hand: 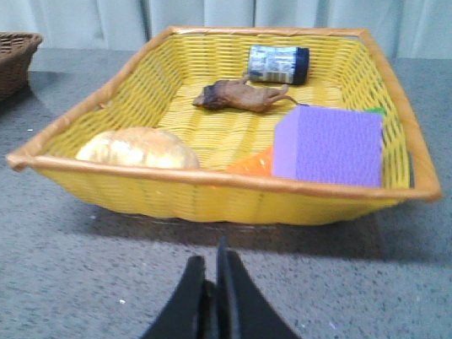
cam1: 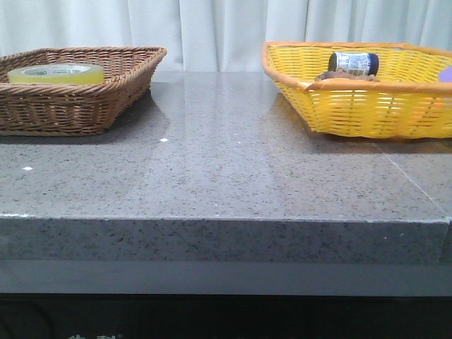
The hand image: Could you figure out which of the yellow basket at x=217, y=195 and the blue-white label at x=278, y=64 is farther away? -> The blue-white label.
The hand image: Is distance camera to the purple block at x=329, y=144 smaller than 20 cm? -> No.
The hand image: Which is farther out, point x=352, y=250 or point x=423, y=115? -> Point x=423, y=115.
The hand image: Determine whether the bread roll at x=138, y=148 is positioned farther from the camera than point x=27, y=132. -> No.
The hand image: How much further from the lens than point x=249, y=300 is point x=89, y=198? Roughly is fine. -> 23 cm.
